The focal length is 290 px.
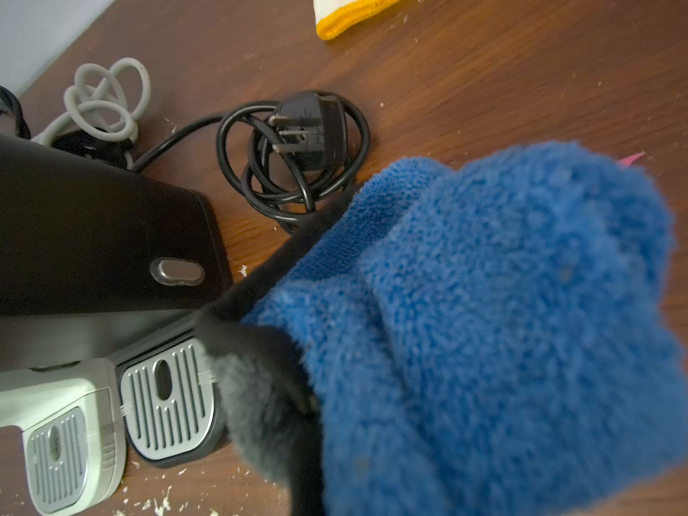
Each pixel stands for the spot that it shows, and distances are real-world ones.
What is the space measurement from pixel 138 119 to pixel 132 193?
148 mm

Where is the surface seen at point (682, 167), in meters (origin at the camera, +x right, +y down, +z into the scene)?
(0.163, -0.041, 0.127)

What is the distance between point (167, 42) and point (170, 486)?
1.331 ft

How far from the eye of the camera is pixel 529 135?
0.158 meters

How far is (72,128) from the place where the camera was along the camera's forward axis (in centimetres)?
27.2

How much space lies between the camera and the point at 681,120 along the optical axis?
12.8 centimetres

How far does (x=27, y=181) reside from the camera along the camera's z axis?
160 mm

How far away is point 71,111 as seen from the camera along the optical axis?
26.2 centimetres

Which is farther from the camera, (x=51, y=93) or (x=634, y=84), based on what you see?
(x=51, y=93)

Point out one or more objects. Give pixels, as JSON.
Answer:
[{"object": "blue cloth", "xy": [499, 313]}]

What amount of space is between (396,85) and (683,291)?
190 millimetres

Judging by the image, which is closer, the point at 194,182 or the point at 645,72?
the point at 645,72

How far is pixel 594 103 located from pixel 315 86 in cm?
18.1

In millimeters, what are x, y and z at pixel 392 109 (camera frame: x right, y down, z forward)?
(34, -95, 197)

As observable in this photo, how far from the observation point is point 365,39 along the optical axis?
0.695 ft

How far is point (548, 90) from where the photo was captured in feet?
0.511

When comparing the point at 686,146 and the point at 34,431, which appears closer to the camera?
the point at 686,146

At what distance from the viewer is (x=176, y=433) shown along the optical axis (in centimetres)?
22.2
